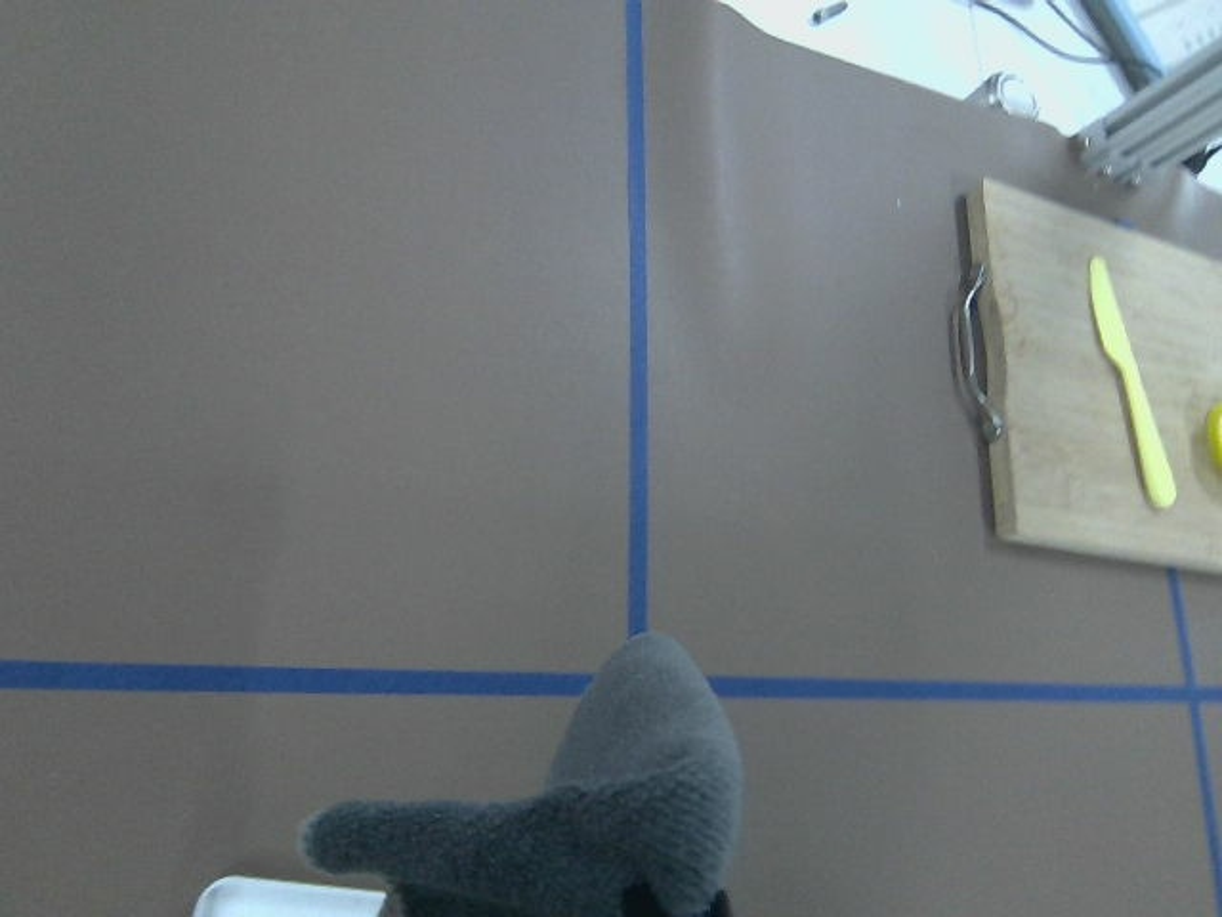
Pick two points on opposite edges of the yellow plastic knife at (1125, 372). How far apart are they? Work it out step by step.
Real size ≈ 17.5 cm
Endpoints: (1091, 259), (1166, 506)
Size in pixels = sqrt((1166 - 1091)^2 + (506 - 259)^2) = 258 px
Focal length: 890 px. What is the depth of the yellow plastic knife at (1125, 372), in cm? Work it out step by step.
Distance from the camera = focal length * real size / size in pixels = 890 * 17.5 / 258 = 60.4 cm
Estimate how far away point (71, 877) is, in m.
0.313
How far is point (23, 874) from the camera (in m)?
0.308
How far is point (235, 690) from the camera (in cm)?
35.0
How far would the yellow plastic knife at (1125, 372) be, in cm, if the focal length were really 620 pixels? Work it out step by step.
Distance from the camera = focal length * real size / size in pixels = 620 * 17.5 / 258 = 42.1 cm
